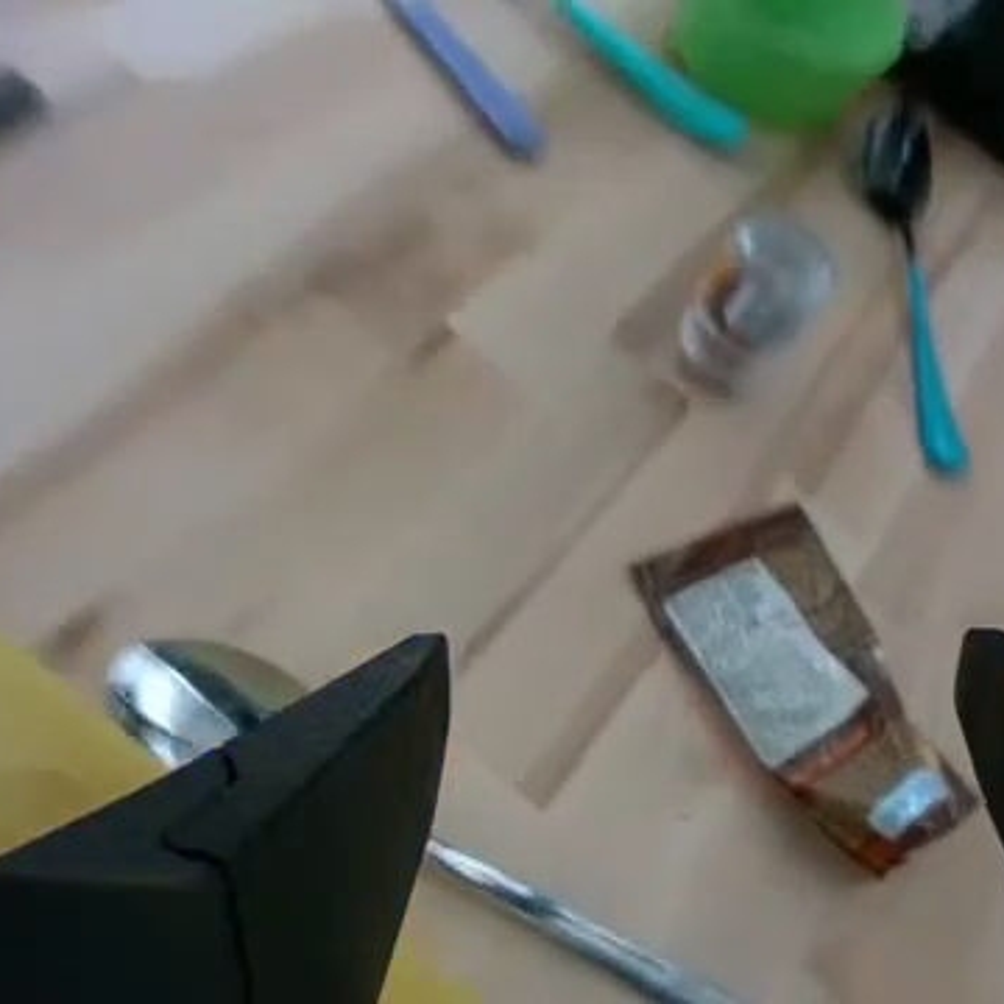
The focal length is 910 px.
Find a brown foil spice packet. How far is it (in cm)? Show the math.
Position in the image: (757, 612)
Opposite edges: (710, 536), (905, 855)
Size in pixels = √((905 − 710)² + (855 − 536)²) = 374 px
True size ≈ 11.9 cm
Depth = focal length × true size ÷ size in pixels = 910 × 11.9 ÷ 374 = 29.0 cm
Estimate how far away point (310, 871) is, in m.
0.071
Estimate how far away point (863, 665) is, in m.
0.301
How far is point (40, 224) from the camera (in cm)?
28.4
